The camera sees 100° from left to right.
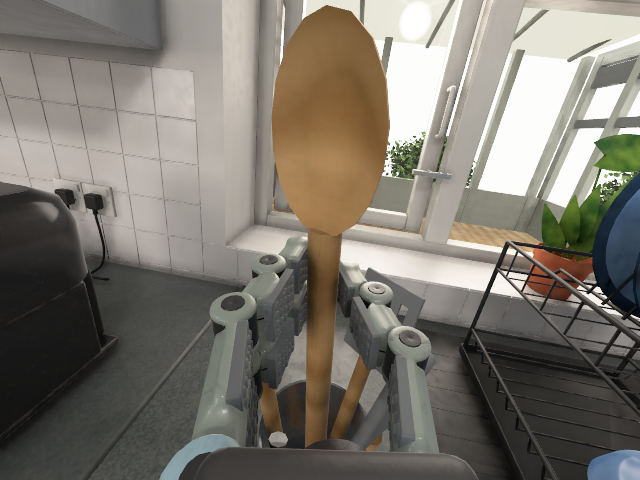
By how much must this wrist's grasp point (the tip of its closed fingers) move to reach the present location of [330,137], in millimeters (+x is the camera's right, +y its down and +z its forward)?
(3, -65, -32)

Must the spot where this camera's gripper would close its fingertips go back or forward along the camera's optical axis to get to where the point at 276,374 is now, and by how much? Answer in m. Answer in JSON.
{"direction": "back", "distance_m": 0.037}

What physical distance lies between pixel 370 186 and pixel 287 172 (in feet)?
0.134

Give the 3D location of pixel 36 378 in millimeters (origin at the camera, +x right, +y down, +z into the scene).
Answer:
(-396, 193, 378)

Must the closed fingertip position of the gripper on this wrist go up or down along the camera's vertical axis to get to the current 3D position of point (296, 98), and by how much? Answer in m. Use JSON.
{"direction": "up", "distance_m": 0.079}

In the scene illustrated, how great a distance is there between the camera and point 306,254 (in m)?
0.128

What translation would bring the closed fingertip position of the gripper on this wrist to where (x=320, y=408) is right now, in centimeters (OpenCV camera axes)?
(-0.1, 8.7, 3.1)

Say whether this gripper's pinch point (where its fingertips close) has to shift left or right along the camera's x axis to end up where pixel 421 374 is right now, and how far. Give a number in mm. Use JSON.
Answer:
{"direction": "right", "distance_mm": 32}

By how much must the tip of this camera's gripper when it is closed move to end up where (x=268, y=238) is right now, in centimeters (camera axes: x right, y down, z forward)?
(-15.6, -2.6, 66.9)

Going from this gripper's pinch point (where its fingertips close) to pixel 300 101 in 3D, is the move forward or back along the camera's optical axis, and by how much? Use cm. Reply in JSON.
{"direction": "back", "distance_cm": 3.5}

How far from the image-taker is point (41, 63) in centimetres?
62.3

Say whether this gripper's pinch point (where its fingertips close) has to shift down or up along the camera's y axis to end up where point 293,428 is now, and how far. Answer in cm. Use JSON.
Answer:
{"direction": "down", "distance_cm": 21.9}

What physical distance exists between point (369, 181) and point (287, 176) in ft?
0.131

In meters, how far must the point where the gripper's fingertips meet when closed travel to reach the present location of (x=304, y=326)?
0.528

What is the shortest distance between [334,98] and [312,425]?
19.8 centimetres

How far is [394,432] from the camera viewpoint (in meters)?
0.074

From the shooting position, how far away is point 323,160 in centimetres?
11.7

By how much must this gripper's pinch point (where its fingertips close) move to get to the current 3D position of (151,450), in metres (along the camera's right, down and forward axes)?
(-0.233, 0.268, 0.228)

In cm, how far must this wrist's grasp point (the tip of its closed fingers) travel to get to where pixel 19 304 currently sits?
43.2

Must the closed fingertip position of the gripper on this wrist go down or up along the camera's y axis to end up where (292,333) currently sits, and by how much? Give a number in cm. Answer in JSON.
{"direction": "down", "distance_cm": 2.0}
